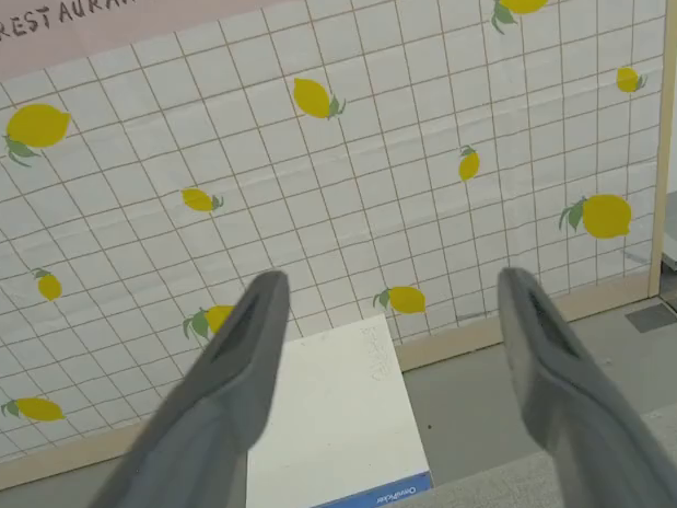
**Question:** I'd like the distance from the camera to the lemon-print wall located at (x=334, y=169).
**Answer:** 0.717 m

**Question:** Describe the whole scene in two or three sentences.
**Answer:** Two grey gripper fingers reach in from the bottom of the view toward a flat white panel with a blue strip along its lower edge. Behind it is a white backdrop with a grid pattern and scattered yellow lemons with green leaves. A pink band with dark lettering is partly visible at the top left.

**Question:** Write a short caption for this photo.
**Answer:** Gripper facing a lemon-patterned backdrop

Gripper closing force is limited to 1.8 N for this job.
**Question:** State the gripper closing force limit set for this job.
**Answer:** 1.8 N

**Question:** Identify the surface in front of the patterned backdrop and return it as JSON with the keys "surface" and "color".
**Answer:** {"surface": "plain flat surface", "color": "grey"}

